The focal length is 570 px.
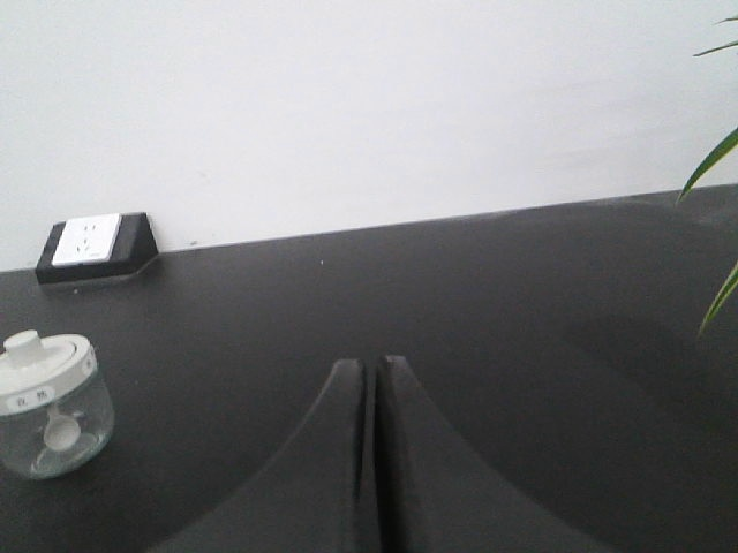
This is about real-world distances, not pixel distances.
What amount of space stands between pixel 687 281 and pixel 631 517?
32.6 centimetres

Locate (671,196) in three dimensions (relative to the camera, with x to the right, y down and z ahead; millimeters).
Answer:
(433, -85, 815)

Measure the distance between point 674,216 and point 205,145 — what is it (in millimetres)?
652

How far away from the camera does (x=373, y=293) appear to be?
25.41 inches

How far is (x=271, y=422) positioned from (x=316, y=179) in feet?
1.56

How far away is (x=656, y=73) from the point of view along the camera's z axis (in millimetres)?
780

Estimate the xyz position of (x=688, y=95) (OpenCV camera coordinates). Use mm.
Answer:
(444, -223, 792)

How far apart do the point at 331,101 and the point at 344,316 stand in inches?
13.87

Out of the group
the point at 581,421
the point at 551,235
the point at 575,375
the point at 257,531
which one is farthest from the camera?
the point at 551,235

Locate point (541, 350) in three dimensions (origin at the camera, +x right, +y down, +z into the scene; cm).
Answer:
(14.9, 8.1, 48.8)

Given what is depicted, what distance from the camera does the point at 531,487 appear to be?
350 millimetres

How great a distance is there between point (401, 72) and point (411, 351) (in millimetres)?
438

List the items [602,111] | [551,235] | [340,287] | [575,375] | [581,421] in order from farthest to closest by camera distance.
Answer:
[602,111], [551,235], [340,287], [575,375], [581,421]

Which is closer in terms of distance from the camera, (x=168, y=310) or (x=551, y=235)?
(x=168, y=310)

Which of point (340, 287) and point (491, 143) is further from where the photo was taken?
point (491, 143)

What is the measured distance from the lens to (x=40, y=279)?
2.737ft

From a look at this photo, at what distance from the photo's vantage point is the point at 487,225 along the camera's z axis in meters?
0.80

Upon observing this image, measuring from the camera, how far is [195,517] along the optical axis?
0.37 m

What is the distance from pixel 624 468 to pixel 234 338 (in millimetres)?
382

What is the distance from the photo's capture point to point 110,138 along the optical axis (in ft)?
2.77

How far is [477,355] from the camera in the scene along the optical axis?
1.622ft

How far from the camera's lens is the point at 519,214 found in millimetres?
827

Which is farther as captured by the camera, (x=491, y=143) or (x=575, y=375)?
(x=491, y=143)
